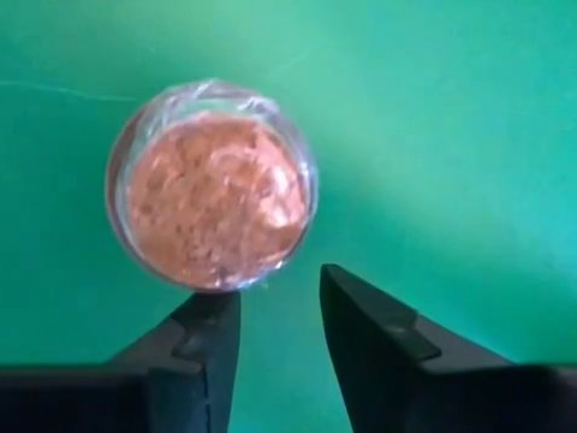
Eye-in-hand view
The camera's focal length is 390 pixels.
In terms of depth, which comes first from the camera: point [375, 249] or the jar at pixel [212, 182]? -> Going with the jar at pixel [212, 182].
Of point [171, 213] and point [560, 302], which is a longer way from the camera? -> The more distant is point [560, 302].
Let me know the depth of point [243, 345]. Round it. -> Roughly 14 centimeters.
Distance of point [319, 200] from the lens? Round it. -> It's 13 centimeters away.
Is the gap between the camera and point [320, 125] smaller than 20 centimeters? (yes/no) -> Yes.
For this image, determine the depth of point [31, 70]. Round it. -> Around 10 centimeters.
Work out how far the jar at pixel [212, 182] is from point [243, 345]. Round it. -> Estimated: 9 centimeters.
